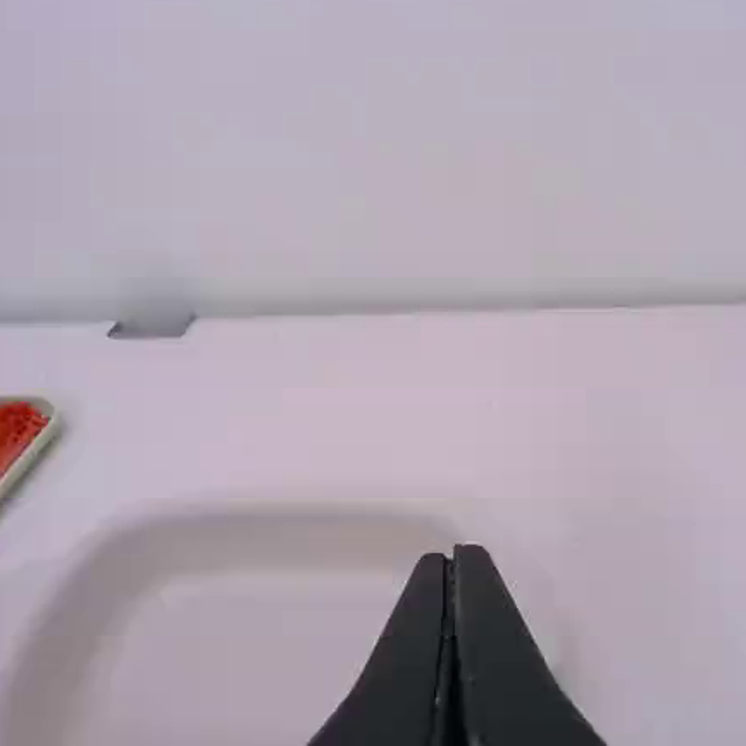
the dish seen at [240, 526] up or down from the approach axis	Down.
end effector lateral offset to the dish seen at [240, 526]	10.5 cm to the left.
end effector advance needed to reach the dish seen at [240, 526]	18.7 cm.
